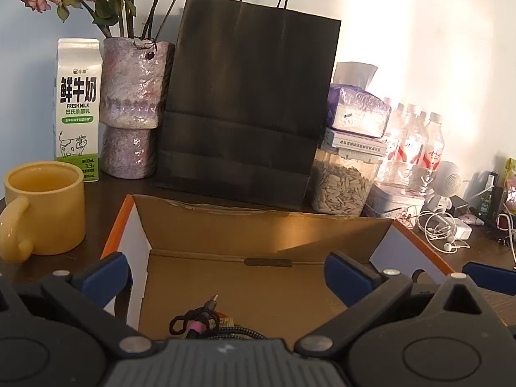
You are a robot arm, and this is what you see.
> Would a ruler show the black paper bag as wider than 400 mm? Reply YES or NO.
NO.
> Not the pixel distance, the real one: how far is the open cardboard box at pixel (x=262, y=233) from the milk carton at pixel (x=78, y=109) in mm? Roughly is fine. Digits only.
329
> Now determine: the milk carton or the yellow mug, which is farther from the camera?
milk carton
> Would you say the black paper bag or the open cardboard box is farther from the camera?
black paper bag
